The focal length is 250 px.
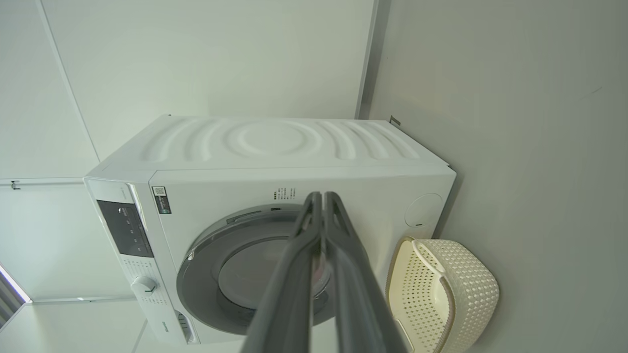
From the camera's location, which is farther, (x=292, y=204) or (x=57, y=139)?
(x=57, y=139)

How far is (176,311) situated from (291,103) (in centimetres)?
80.8

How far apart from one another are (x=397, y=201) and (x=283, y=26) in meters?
0.728

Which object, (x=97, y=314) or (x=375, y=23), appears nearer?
(x=375, y=23)

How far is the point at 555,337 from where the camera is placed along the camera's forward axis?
1.173 feet

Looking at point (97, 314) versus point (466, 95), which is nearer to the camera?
point (466, 95)

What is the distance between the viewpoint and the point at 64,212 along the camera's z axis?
1.052 metres

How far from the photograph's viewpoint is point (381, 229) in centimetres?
58.6

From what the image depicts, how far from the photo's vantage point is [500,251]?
18.94 inches

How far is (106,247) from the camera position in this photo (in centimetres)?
116.6

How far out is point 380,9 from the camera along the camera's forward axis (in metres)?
0.920

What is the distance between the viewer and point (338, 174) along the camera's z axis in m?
0.524

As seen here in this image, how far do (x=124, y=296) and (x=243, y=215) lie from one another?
4.570ft

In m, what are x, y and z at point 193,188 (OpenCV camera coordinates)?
(-0.234, 0.023, 0.469)

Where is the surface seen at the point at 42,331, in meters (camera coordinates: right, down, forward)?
(-1.448, 0.823, 1.145)

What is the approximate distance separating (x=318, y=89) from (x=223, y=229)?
70.3cm

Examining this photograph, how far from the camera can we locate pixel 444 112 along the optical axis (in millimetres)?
696

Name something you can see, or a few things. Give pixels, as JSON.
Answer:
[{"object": "machine", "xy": [293, 147]}]
